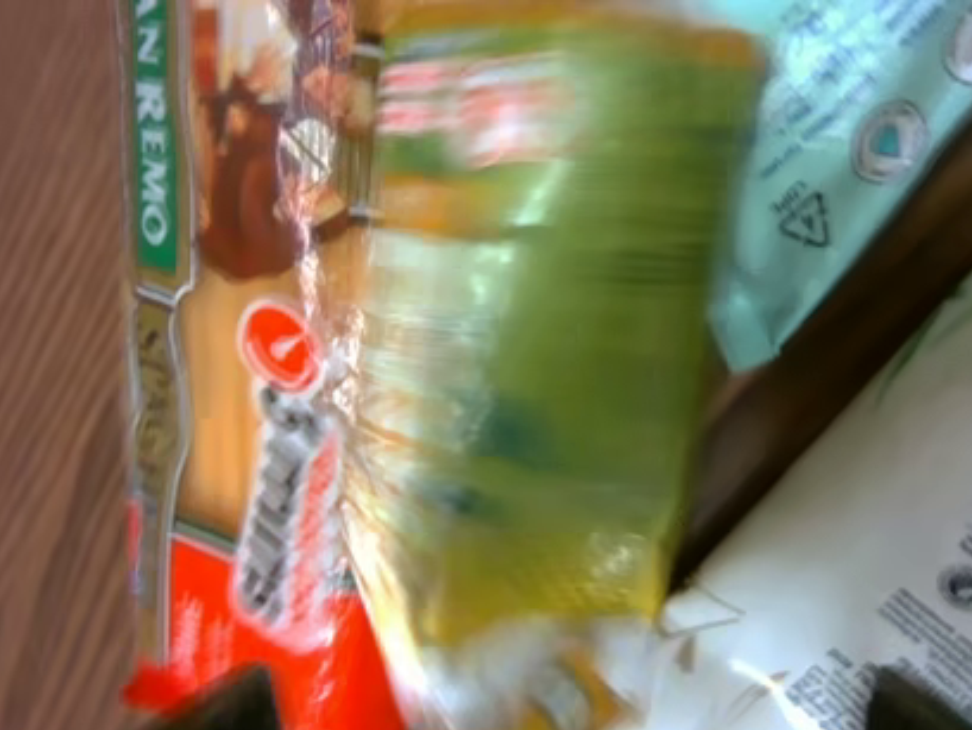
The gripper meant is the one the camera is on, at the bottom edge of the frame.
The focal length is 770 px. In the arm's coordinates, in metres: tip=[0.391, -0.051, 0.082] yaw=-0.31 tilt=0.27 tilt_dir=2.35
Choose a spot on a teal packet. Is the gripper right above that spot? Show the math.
Teal packet: pixel (890, 67)
Going straight down, the gripper lands at: (635, 535)
Gap right in the image ≈ 0.038 m
Gap up in the image ≈ 0.081 m
Image right, in the arm's axes = (cos(yaw), sin(yaw)) = (cos(-0.31), sin(-0.31)) = (0.952, -0.305)
Image up, in the arm's axes = (-sin(yaw), cos(yaw)) = (0.305, 0.952)
Move = gap right × image right + gap up × image up = 0.038 × (0.952, -0.305) + 0.081 × (0.305, 0.952) = (0.061, 0.066) m
New position = tip + move = (0.391, -0.051) + (0.061, 0.066) = (0.452, 0.015) m
Distance to move = √(0.061² + 0.066²) = 0.090 m
Lined up (within 0.02 m)? 0.090 ≥ 0.02, so no
